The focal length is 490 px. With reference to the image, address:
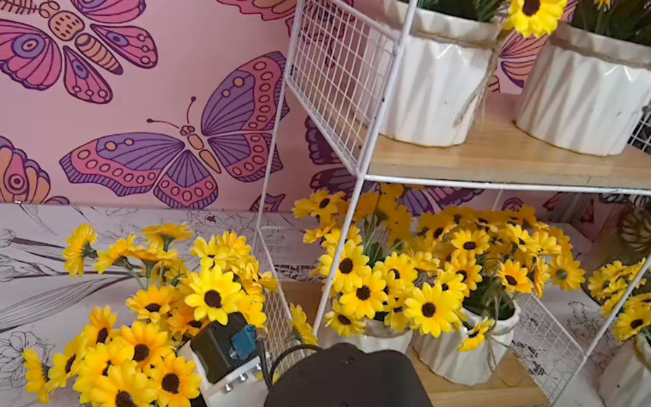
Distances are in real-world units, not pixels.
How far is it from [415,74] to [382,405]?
21.7 cm

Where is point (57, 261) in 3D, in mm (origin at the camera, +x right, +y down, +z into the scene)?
(-312, 64, 537)

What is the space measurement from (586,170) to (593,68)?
0.07 metres

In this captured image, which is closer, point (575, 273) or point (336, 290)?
point (336, 290)

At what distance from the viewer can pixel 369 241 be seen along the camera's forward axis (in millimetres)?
450

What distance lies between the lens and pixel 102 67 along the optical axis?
61.6 centimetres

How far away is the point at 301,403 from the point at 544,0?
0.26 metres

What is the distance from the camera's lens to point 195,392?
278 millimetres

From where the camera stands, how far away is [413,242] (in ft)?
1.65

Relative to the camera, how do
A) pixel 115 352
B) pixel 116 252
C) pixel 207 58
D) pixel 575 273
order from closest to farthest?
pixel 115 352 → pixel 116 252 → pixel 575 273 → pixel 207 58

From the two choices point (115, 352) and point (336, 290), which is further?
point (336, 290)

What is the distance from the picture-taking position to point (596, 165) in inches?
15.87

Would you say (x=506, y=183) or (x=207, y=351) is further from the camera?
(x=506, y=183)

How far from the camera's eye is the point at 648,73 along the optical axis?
0.40 metres

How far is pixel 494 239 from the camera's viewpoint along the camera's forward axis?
495 millimetres

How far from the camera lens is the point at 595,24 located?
0.41 metres

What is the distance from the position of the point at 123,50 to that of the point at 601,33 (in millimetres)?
515

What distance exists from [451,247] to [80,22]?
49.5cm

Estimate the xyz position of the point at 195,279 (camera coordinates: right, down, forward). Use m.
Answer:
(-0.091, 0.050, 0.325)

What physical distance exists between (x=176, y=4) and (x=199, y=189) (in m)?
0.24

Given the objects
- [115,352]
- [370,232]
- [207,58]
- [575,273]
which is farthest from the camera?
[207,58]

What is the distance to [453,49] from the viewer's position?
13.13 inches

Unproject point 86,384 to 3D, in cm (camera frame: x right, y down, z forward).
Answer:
(-13.7, 9.7, 25.9)
